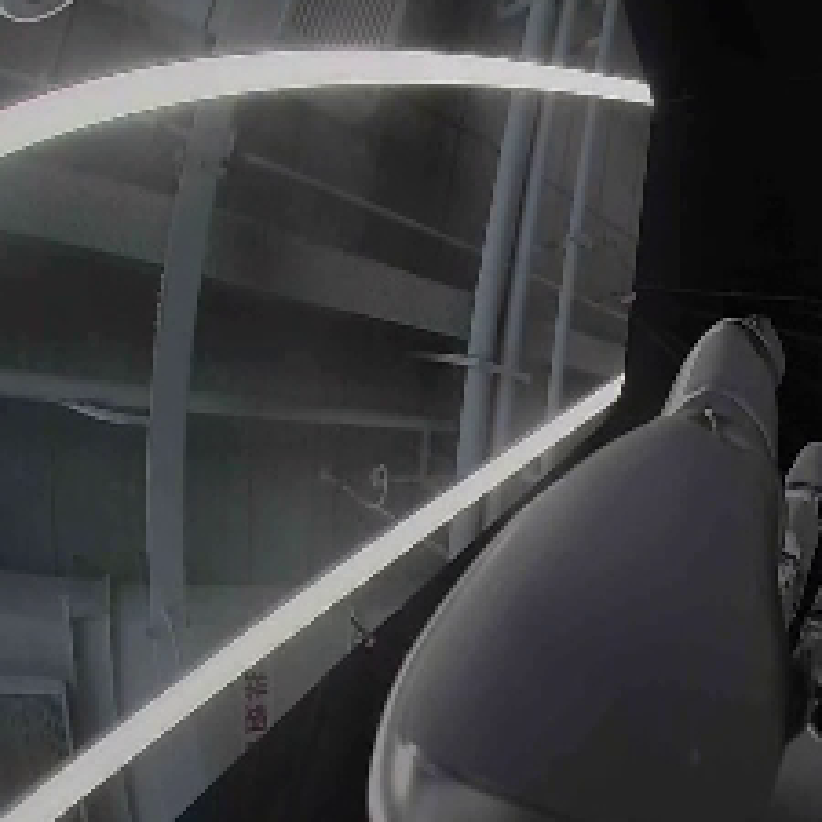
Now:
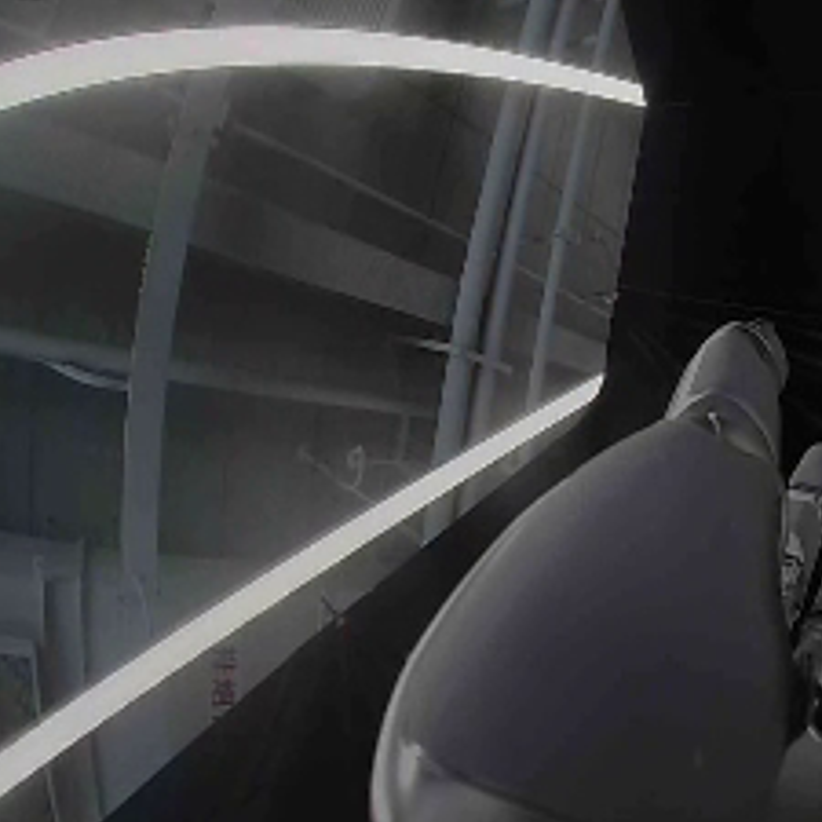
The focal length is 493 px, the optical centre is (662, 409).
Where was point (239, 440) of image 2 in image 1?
[261, 467]
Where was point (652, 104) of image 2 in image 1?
[658, 101]
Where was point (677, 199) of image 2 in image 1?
[690, 193]
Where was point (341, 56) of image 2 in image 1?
[345, 76]
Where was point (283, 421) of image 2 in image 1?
[304, 446]
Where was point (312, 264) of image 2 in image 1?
[326, 287]
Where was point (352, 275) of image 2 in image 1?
[367, 295]
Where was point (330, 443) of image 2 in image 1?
[353, 464]
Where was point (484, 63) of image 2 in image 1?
[488, 73]
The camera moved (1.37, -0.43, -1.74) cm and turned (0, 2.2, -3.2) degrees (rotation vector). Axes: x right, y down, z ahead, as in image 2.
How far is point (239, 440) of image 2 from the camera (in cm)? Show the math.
Match in image 1: (261, 467)
Lens distortion: too large to triangulate
Estimated depth ≈ 168.3 cm
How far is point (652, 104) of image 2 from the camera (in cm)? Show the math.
Match in image 1: (658, 101)
Lens distortion: too large to triangulate
Estimated depth ≈ 166.2 cm
